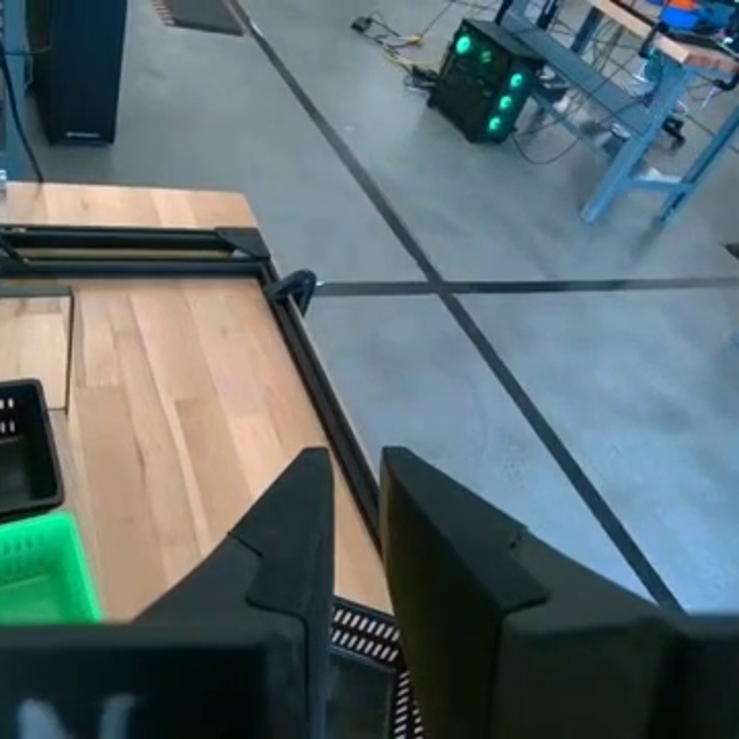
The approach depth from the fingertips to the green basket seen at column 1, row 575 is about 10.5 inches.
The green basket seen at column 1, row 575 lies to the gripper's left.
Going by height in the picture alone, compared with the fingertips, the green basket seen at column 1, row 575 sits lower.
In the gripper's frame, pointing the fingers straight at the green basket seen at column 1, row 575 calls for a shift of 8.3 inches left and 9.0 inches down.
